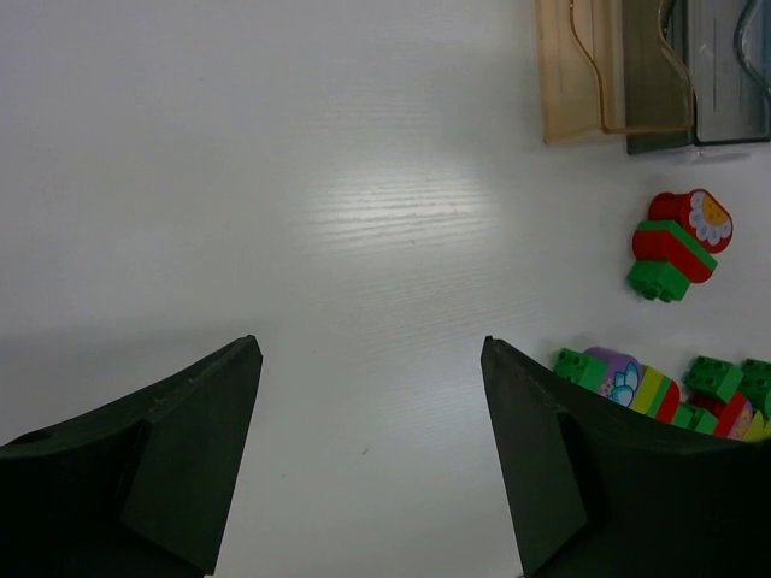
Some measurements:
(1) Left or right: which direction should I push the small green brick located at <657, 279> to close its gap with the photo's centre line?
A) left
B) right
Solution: A) left
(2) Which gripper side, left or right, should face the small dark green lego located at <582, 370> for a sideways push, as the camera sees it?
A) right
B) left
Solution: A) right
